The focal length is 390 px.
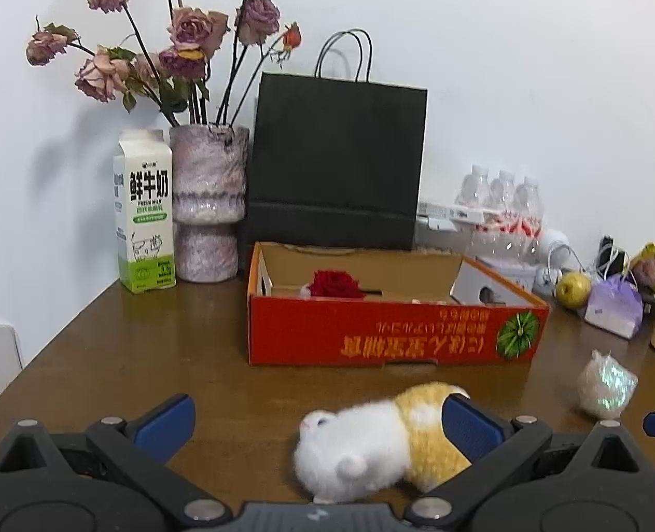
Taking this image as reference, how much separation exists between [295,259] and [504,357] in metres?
0.313

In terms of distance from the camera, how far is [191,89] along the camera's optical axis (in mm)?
474

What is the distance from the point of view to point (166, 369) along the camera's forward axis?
1.070 ft

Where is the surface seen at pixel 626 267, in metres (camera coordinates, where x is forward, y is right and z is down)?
(0.736, 0.728, -0.017)

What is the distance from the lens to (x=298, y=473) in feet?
0.628

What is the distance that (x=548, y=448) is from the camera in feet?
0.257

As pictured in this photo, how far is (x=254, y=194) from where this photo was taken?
1.806 ft

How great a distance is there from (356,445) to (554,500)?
15.3cm

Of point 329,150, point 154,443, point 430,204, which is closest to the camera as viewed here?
point 154,443

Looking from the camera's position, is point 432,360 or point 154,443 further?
point 432,360

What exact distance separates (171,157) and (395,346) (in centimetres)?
38.9

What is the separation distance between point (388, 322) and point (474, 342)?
0.334 ft

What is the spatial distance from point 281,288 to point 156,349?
0.233 meters

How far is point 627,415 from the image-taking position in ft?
0.940

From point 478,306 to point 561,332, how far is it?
250mm

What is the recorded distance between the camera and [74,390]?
0.269m

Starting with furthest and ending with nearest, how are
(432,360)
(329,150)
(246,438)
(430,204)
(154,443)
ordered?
(430,204)
(329,150)
(432,360)
(246,438)
(154,443)

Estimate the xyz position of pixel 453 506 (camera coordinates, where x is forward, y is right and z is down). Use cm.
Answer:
(5.7, 2.3, 4.3)

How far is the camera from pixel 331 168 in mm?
553

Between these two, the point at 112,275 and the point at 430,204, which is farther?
the point at 112,275

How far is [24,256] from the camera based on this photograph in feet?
2.028

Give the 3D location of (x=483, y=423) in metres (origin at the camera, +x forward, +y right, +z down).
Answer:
(0.104, 0.048, 0.047)

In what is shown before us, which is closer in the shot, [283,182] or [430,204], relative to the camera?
[283,182]
